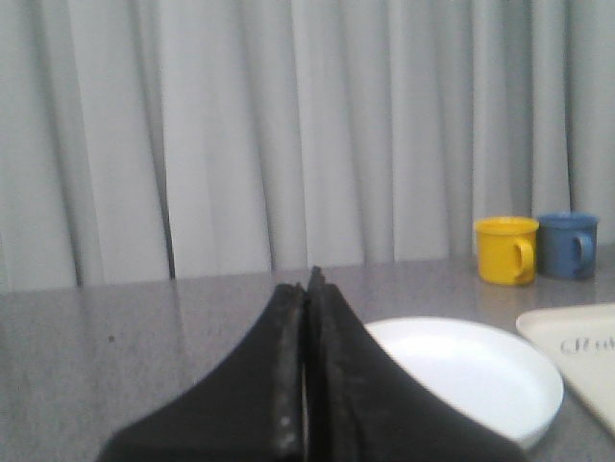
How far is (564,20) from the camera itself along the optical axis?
2.233 feet

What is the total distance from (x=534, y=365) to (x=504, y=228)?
288mm

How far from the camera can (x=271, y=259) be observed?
750mm

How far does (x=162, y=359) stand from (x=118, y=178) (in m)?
0.343

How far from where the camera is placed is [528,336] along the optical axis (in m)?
0.431

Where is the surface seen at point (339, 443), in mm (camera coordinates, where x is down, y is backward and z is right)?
(32, -64, 4)

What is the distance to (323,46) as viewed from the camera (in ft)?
2.231

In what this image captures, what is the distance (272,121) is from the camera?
2.339 feet

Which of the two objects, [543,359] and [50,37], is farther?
[50,37]

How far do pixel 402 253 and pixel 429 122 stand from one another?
202 millimetres

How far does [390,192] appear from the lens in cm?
72.3

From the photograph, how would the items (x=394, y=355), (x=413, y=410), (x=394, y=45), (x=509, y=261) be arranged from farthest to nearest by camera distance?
1. (x=394, y=45)
2. (x=509, y=261)
3. (x=394, y=355)
4. (x=413, y=410)

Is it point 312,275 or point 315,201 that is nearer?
point 312,275

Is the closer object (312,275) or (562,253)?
(312,275)

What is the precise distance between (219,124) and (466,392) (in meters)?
0.494

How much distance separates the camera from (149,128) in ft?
2.337

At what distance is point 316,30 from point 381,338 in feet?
1.456

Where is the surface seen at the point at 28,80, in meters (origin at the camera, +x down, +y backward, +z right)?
(-0.186, -0.685, -0.404)

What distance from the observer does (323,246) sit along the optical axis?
2.409ft

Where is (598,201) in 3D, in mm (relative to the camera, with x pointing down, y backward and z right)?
(-12, -713, 435)

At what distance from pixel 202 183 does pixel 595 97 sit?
59.2 centimetres

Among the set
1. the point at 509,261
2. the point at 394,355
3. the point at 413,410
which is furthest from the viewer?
the point at 509,261

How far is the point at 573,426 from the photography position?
31.7cm
